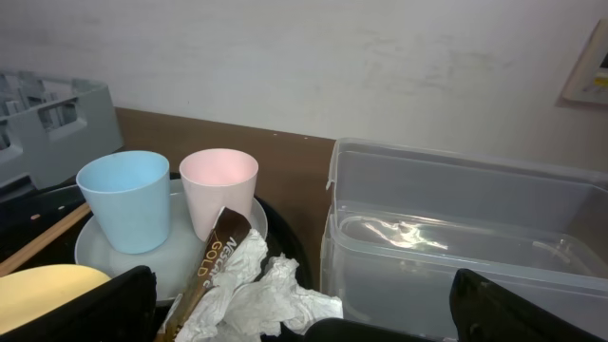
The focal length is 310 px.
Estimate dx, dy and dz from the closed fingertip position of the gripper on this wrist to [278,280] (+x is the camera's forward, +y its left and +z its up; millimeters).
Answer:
(152, 18, -54)

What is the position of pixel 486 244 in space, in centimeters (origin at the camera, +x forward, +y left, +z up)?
(38.2, -23.2, -9.3)

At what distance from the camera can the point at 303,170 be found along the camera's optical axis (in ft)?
1.655

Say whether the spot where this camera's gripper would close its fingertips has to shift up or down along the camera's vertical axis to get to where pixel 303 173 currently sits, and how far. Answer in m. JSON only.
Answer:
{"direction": "up", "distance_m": 0.029}

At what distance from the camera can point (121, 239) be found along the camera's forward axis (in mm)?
293

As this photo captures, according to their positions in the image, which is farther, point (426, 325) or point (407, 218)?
point (407, 218)

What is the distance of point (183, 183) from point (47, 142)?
0.233 meters

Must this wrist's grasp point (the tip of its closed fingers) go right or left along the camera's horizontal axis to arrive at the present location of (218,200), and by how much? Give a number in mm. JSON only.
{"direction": "left", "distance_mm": 78}

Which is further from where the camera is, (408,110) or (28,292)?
(408,110)

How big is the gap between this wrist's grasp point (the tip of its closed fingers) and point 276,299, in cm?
15.2

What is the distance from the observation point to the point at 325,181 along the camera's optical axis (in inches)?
18.87

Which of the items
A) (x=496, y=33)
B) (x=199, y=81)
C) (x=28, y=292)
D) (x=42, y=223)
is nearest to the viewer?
(x=28, y=292)

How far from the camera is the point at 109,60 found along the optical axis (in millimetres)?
627

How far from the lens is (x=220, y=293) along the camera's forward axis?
23.3 centimetres

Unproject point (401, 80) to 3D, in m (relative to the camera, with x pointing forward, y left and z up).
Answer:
(0.555, -0.181, 0.162)

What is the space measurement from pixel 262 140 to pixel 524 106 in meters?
0.477

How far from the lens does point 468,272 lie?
3.46 inches

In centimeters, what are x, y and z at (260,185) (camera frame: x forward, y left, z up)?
(45.2, 5.9, -2.3)

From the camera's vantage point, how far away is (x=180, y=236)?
1.106 ft

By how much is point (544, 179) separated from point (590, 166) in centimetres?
33.3

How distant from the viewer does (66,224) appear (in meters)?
0.334

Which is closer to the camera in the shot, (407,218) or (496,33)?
(407,218)

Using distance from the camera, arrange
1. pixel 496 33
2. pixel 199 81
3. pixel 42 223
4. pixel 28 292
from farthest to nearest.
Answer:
pixel 199 81 > pixel 496 33 > pixel 42 223 > pixel 28 292

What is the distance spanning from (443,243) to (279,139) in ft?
1.138

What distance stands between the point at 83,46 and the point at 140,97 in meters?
0.143

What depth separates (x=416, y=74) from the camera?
0.546 m

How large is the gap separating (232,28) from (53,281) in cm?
47.8
